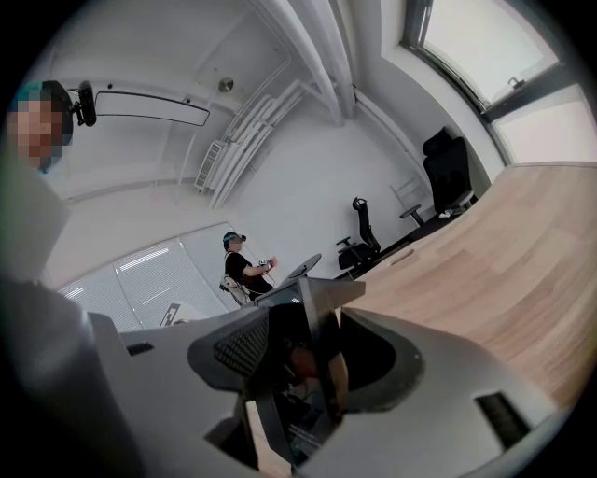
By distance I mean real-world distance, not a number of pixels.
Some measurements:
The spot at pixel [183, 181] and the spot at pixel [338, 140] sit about 3.02 m from each other.
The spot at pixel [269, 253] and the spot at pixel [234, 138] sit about 2.15 m from each other.
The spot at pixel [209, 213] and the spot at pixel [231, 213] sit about 0.49 m from each other.
